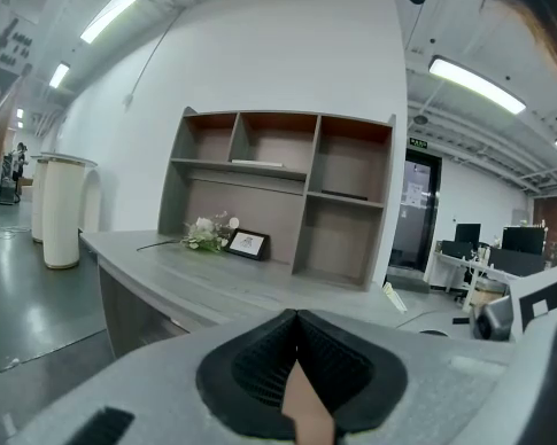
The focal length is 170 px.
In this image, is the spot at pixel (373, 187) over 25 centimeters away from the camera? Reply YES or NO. YES.
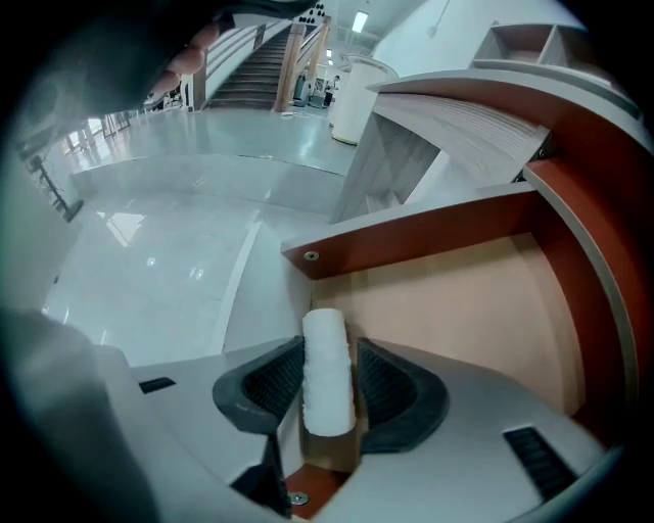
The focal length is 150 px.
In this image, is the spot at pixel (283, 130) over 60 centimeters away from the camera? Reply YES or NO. YES.
